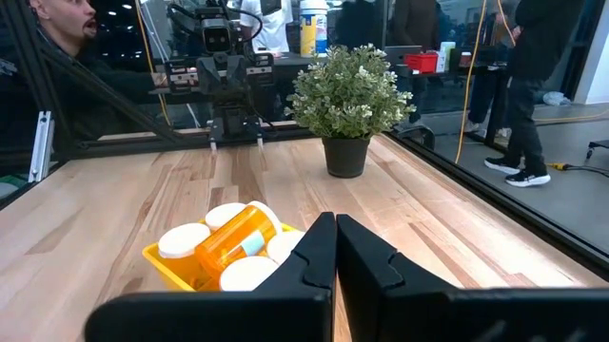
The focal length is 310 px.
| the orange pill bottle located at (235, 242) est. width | 0.04 m |
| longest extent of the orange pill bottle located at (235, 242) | 0.08 m |
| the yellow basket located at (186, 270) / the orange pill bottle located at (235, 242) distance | 0.06 m |
